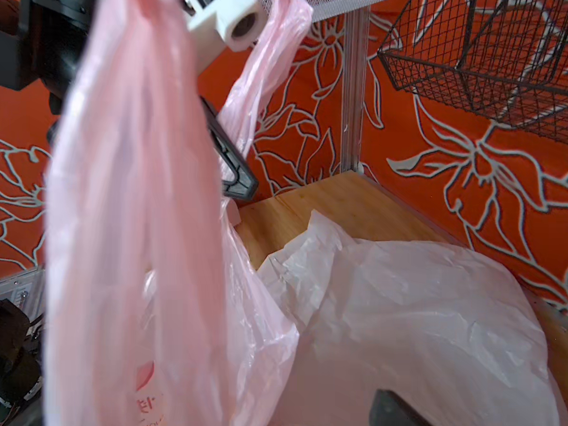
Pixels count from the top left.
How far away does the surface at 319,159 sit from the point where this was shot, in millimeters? About 880 millimeters.
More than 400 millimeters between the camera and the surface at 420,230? Yes.
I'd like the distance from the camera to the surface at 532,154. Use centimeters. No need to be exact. About 52 centimeters.
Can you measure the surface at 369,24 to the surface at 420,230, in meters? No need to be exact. About 0.41 meters.
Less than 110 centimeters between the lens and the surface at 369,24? Yes.
